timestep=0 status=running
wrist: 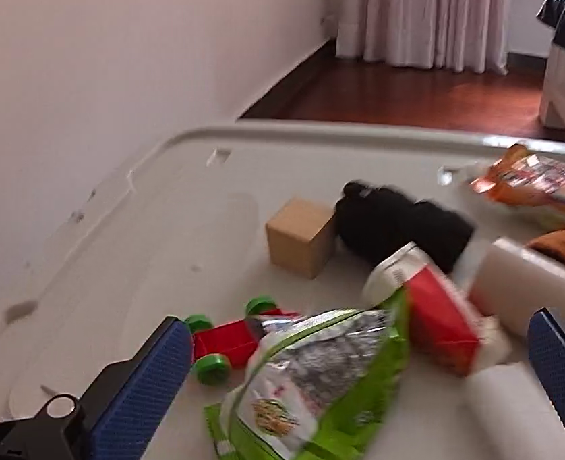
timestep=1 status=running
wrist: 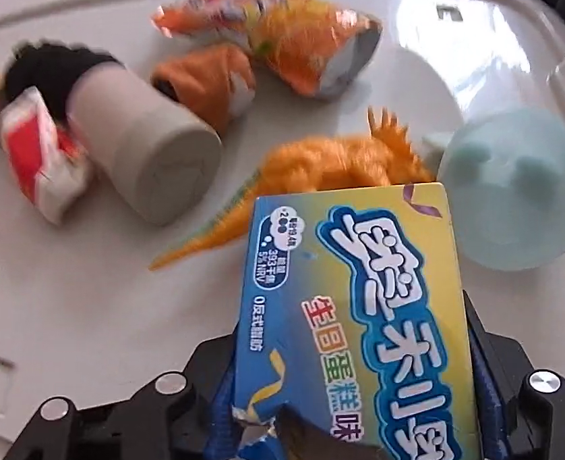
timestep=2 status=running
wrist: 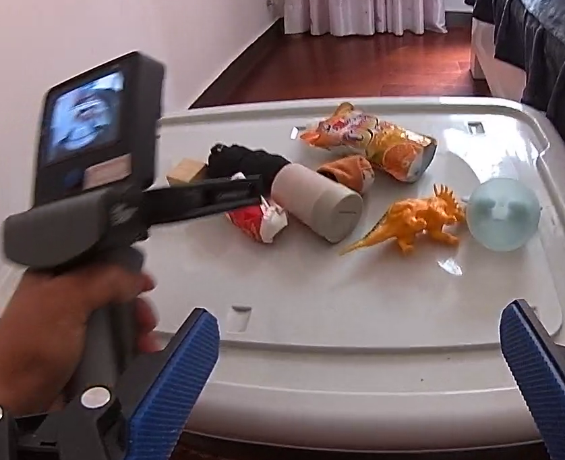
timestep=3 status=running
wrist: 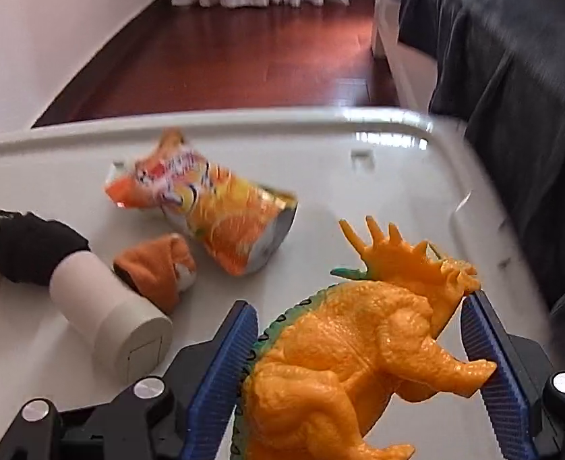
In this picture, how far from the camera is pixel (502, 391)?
About 3.1 inches
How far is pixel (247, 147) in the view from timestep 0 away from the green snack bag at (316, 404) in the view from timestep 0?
About 12.2 inches
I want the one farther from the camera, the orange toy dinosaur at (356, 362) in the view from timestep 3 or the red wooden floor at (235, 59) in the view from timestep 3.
The red wooden floor
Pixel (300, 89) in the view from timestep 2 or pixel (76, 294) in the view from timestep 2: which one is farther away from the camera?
Pixel (300, 89) in the view from timestep 2
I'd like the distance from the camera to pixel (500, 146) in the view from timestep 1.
About 5.0 inches
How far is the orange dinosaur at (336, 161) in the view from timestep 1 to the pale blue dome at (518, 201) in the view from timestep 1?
About 2.7 inches
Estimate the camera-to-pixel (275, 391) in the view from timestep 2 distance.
About 10.5 inches
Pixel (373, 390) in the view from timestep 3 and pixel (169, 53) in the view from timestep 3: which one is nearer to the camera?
Pixel (373, 390) in the view from timestep 3
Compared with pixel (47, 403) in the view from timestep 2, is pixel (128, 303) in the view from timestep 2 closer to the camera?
No
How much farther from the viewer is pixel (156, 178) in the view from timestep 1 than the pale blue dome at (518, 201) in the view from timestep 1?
About 1.5 inches
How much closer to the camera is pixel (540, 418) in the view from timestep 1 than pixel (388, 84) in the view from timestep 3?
43.5 inches
